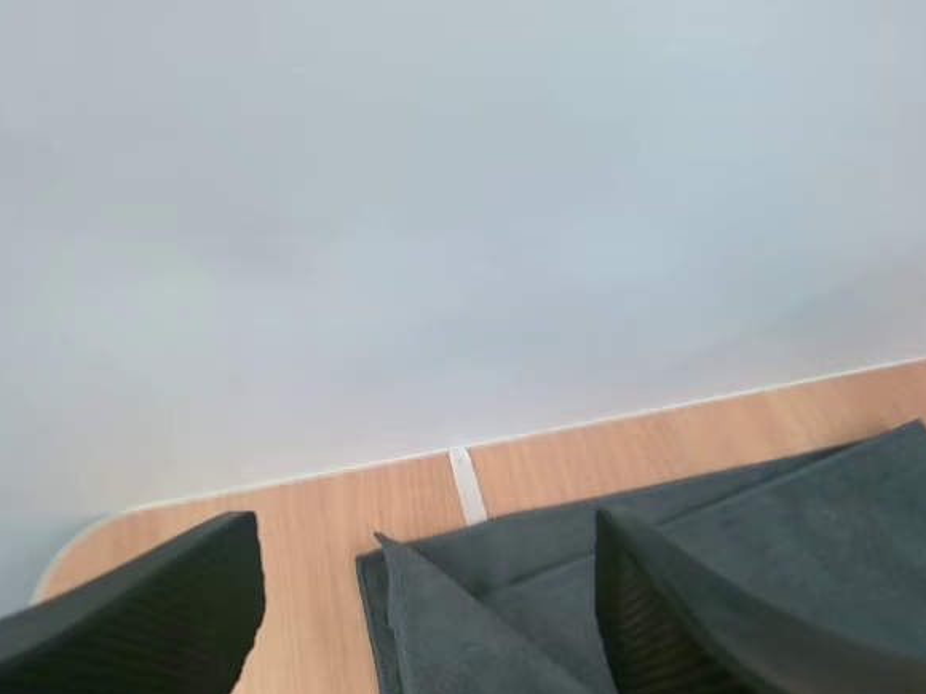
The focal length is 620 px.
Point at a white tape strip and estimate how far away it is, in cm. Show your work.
Pixel: (471, 498)
Edges: (458, 449), (477, 521)
Size in pixels = √((477 - 458)² + (521 - 449)²) = 74 px
Actual size ≈ 4.2 cm
Depth = focal length × actual size / size in pixels = 620 × 4.2 / 74 = 35.2 cm
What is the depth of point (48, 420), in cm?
22.3
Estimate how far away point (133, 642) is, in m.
0.08
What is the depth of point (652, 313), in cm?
26.9
